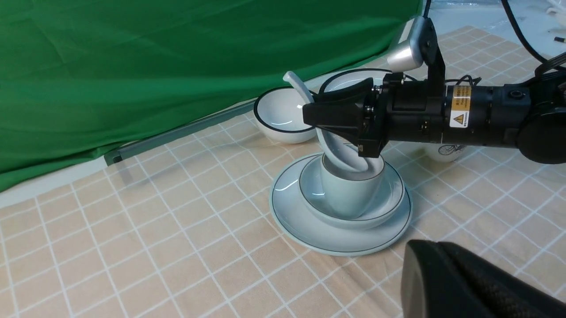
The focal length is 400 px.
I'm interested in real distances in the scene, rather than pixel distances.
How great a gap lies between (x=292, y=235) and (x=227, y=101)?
12.61 inches

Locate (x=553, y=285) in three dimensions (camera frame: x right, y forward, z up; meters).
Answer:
(0.290, 0.432, -0.132)

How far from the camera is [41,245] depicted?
0.490 m

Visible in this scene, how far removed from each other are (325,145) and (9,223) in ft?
1.373

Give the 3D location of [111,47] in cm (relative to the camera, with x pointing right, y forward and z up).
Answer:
(-24.1, 55.9, 16.3)

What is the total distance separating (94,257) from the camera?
0.476 meters

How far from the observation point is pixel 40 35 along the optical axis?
50.5 centimetres

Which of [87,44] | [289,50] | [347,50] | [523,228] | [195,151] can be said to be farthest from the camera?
[347,50]

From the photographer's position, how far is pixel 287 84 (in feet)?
2.428

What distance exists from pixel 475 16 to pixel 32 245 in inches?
40.01

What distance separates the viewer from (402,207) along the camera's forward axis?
49.7 cm

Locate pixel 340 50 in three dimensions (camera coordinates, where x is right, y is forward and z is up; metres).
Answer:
(0.110, 0.790, 0.224)

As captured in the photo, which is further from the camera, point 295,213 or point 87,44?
point 87,44

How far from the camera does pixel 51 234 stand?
50.3cm

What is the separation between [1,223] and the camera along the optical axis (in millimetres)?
517

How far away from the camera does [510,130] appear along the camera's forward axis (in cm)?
35.3

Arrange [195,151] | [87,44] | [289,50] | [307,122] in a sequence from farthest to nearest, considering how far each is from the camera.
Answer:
[289,50], [195,151], [87,44], [307,122]

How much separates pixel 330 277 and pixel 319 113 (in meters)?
0.183

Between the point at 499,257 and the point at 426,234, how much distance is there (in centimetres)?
8.2

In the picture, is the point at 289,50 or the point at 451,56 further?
the point at 451,56

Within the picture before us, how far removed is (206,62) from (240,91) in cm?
8.1

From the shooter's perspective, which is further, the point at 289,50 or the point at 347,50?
the point at 347,50

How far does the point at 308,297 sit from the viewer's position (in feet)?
1.407
